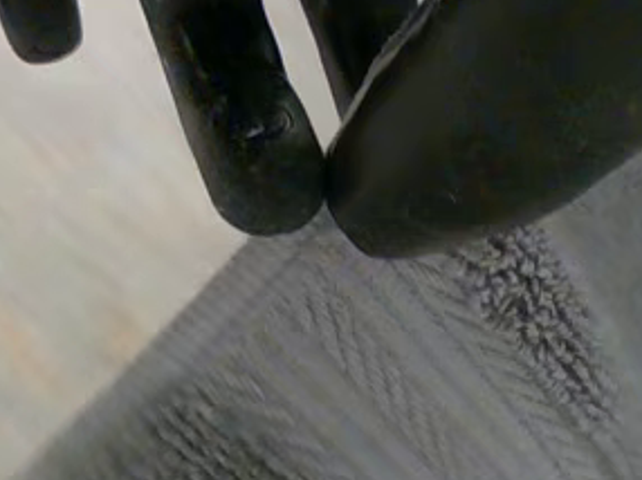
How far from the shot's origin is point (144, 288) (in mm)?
555

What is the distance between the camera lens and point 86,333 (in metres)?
0.541

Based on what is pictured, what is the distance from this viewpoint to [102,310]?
547mm

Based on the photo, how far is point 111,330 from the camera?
54.4 centimetres

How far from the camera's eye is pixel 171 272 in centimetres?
56.1

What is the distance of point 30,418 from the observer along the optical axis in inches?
20.46

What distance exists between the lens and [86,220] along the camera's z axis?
0.563 meters
